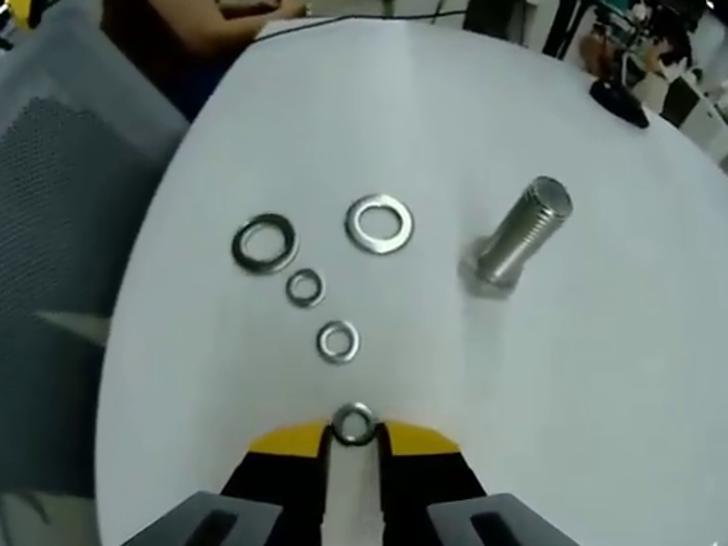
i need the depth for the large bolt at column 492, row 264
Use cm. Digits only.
12.7

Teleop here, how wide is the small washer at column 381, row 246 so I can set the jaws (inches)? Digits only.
1.4

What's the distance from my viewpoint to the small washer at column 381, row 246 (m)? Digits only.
0.154

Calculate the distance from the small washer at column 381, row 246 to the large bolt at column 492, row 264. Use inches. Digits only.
2.2

